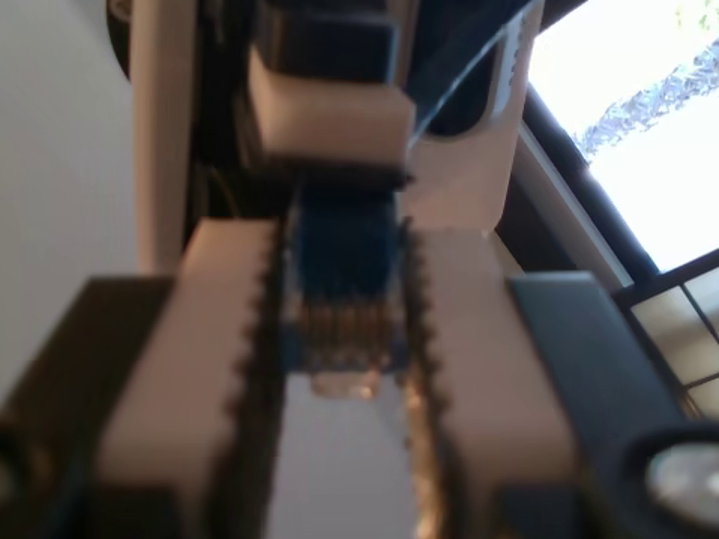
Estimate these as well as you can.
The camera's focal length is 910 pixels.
What is the distance between the camera and point (530, 529)? -> From the viewpoint of this photo, point (530, 529) is 7.2 cm away.
Is the separation between point (703, 494) and the camera under 15 cm? (yes/no) -> Yes.
Depth to point (110, 469), please. -> Point (110, 469) sits 7.3 cm from the camera.
Tell me the distance between the camera and point (249, 365). -> The depth of point (249, 365) is 8.9 cm.
